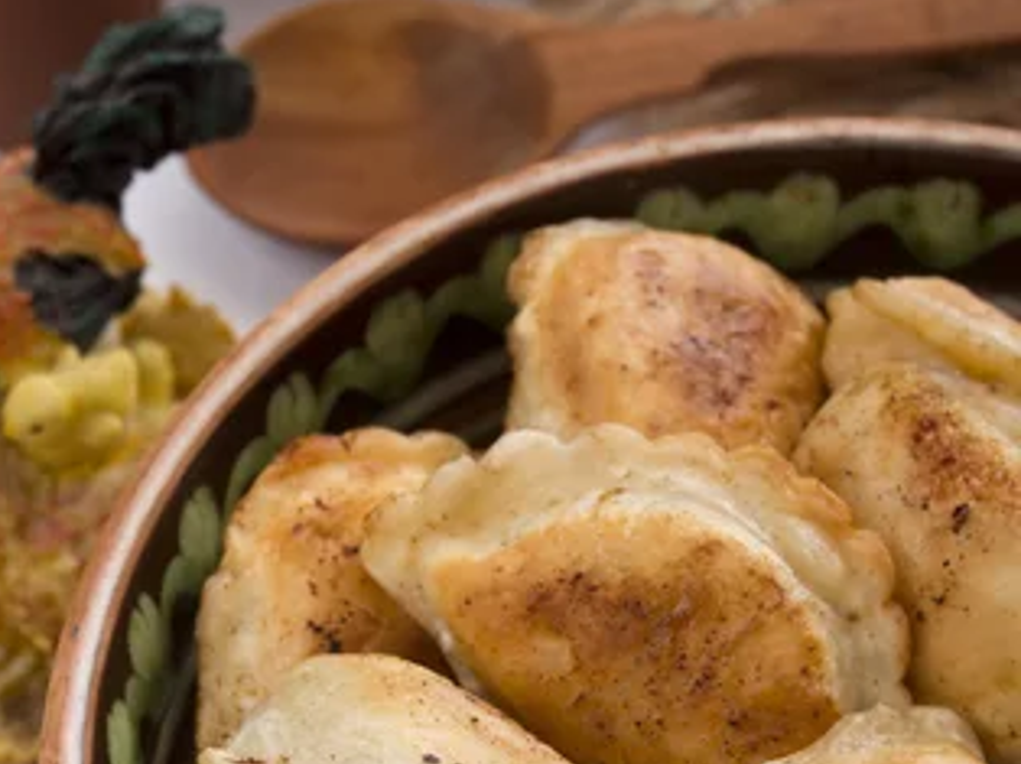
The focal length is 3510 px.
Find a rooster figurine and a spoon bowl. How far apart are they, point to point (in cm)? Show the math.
Rooster figurine: at (14, 229), depth: about 58.5 cm
Spoon bowl: at (378, 112), depth: about 67.5 cm
Gap across the image: about 6.9 cm
Depth gap = 67.5 - 58.5 = 9.0 cm
Total distance = sqrt(gap across the image^2 + depth gap^2) = sqrt(6.9^2 + 9.0^2) = 11.3 cm
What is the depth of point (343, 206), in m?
0.665
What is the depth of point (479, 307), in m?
0.532
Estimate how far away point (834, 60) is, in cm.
66.2
